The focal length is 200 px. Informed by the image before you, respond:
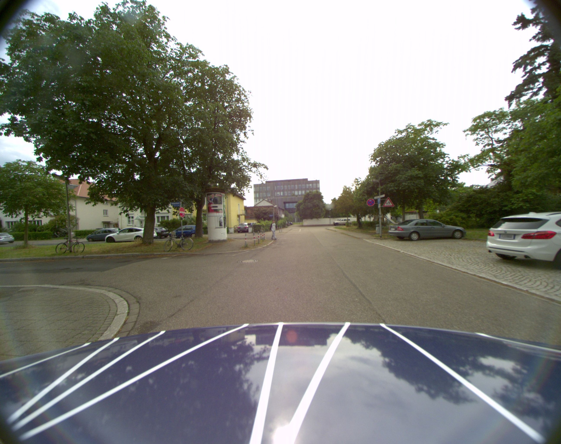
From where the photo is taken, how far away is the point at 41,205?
636 inches

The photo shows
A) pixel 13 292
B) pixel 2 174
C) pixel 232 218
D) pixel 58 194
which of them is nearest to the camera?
pixel 13 292

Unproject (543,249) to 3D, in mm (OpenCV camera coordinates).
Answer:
(7101, 683, 5336)

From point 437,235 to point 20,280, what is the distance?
65.3 feet

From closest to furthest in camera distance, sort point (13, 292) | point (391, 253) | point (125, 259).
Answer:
point (13, 292), point (391, 253), point (125, 259)

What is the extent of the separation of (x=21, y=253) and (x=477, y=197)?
37642 millimetres

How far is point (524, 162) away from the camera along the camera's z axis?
31.8 ft

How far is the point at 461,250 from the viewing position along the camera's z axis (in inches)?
376

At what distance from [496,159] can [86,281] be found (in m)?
28.3

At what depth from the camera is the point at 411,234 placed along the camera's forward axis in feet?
42.1

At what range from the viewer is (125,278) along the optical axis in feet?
21.1

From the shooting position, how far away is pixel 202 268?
740 cm

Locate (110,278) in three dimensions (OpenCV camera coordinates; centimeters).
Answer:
(-556, 177, 642)

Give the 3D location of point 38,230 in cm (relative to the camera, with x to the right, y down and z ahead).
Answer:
(-3881, 110, 3149)

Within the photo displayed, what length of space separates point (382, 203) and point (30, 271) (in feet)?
73.0

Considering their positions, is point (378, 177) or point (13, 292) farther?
point (378, 177)

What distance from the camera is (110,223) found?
39426 mm

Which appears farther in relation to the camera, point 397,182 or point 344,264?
point 397,182

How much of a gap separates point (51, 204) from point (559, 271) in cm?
2756

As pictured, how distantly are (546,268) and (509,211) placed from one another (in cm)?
1777

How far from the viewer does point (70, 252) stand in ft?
39.2

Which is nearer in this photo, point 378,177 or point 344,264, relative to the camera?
point 344,264

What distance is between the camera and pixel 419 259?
818 cm
